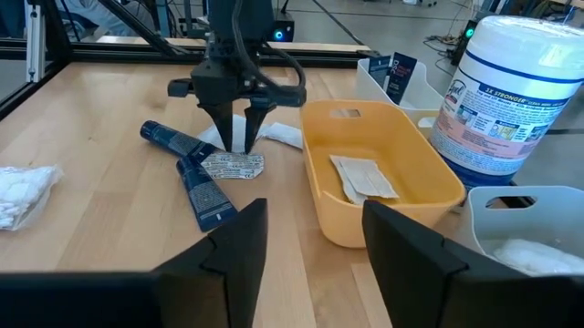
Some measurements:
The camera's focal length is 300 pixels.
Depth reading at the surface at (147, 228)? -> 0.317 metres
Looking at this photo, what's the depth of the surface at (315, 288)? -> 0.280 metres
From the camera, how far is the surface at (69, 160)? -> 0.390 metres
How much more depth does the surface at (466, 34) have than the surface at (141, 299)? -> 3.172 metres
In three-dimensional space, how far apart are the surface at (147, 228) and the surface at (141, 299)? -> 0.319 metres
